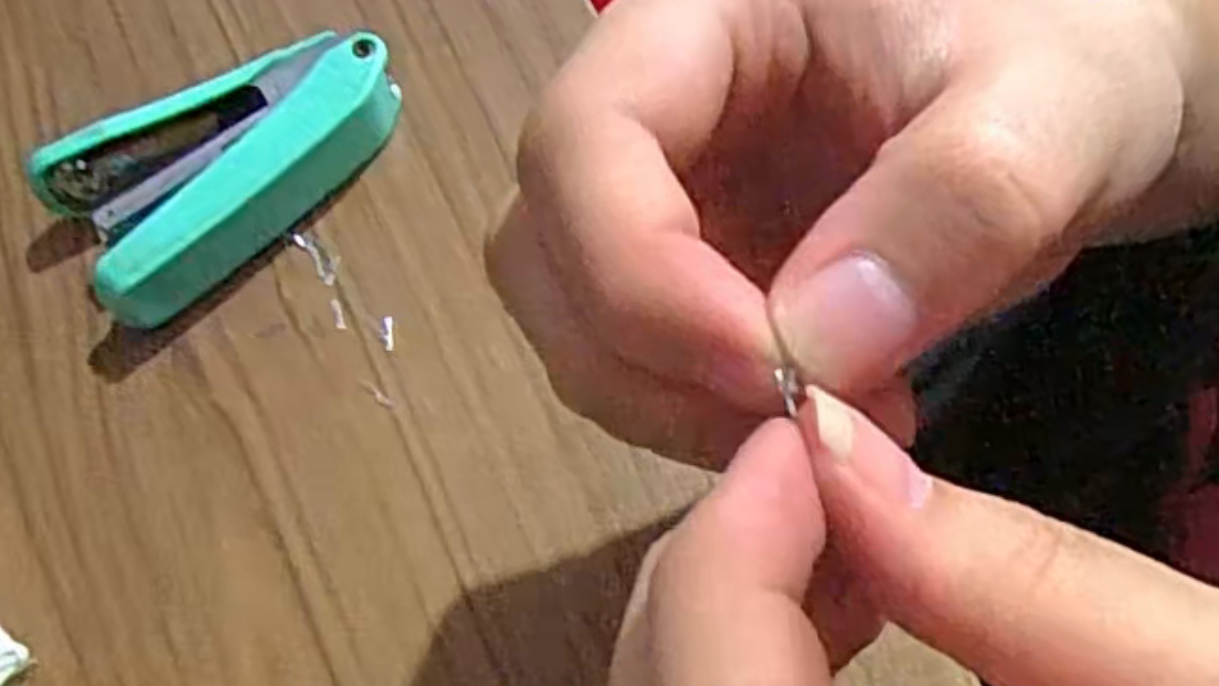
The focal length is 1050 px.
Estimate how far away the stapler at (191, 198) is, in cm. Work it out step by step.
Endpoints: (53, 213), (387, 45)
True size ≈ 9.5 cm
Size in pixels = √((387 - 53)² + (213 - 45)²) = 374 px
Depth = focal length · true size / size in pixels = 1050 · 9.5 / 374 = 26.7 cm
